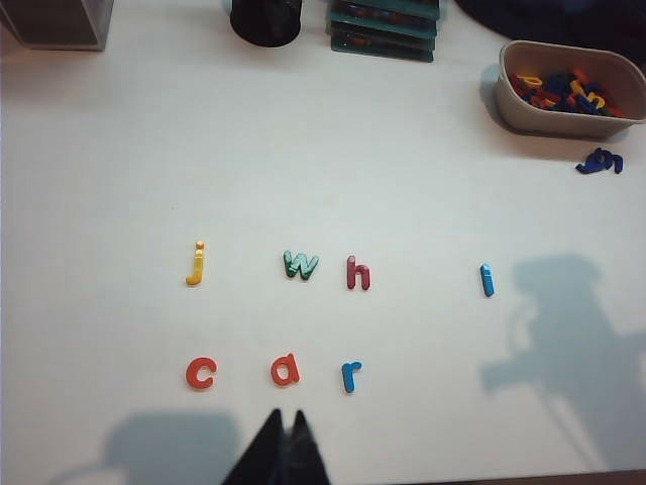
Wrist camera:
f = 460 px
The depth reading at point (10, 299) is 14.6 inches.
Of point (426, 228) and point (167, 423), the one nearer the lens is point (167, 423).
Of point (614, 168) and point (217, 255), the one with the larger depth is point (614, 168).
